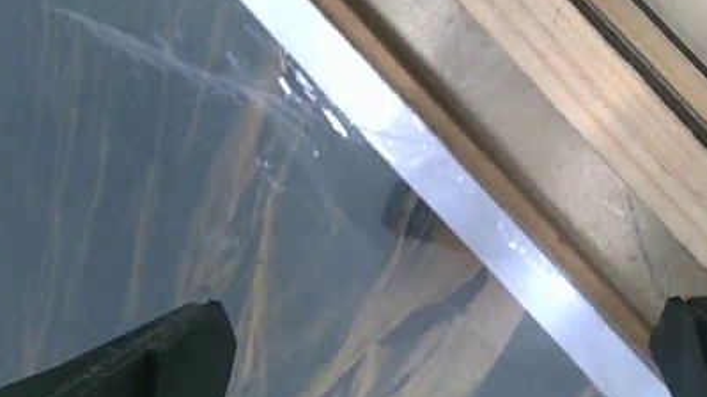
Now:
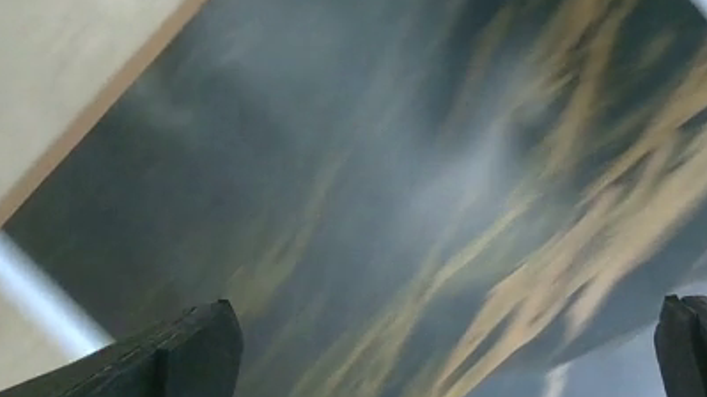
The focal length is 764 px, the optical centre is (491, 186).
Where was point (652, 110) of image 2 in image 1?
[351, 320]
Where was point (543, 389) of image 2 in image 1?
out of view
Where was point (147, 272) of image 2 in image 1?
out of view
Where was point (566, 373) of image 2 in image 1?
out of view
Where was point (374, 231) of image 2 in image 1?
out of view
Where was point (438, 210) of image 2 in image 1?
out of view
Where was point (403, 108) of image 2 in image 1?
[74, 279]
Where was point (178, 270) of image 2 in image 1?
out of view
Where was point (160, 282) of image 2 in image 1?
out of view
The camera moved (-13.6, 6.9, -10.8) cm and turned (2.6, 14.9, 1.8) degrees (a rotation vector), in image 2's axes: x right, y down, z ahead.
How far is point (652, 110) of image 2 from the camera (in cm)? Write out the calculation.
Same point in image 1: (351, 320)
Lens distortion: small
With the camera's turn undone = (351, 320) rotated by (-2.6, -14.9, -1.8) degrees = (133, 378)
Disparity in x = 133 - 652 = -519 px
Pixels from centre = 133 - 491 = -358 px
Depth = (focal length * move right - pixels from centre * move ahead) / disparity = (764 * (-13.6) - (-358) * (-10.8)) / (-519) = (-10390.4 - 3866.4) / (-519) = -14256.8 / (-519) = 27.5 cm
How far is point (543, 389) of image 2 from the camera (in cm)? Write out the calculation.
Same point in image 1: out of view, so can't triangulate
Depth ~ 30.6 cm
